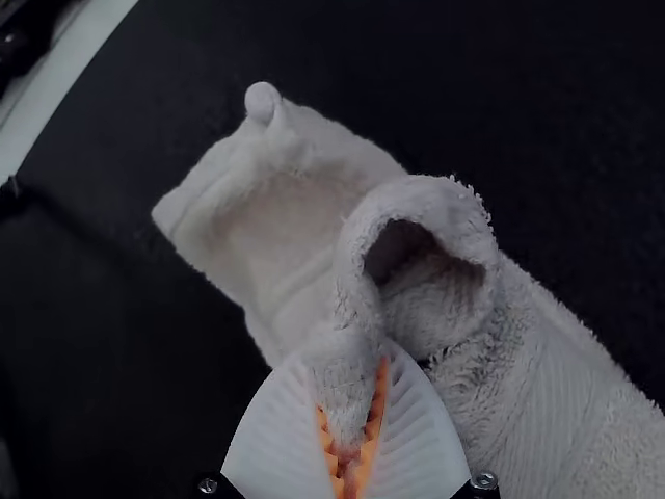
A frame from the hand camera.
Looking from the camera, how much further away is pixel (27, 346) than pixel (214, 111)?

2.2 in

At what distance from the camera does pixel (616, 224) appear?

6.8 in

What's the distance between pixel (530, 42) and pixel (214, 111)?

7.0 in

